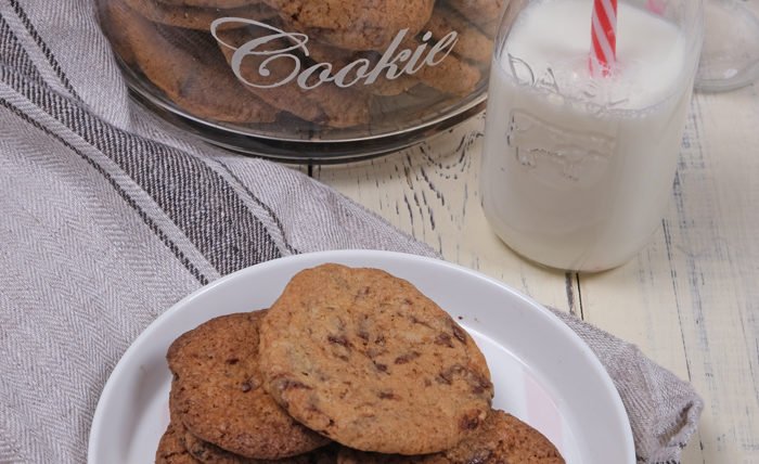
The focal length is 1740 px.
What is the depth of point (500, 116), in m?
0.702
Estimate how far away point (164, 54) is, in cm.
73.4
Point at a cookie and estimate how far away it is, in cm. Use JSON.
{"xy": [373, 362], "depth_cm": 60.4}
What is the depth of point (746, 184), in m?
0.783
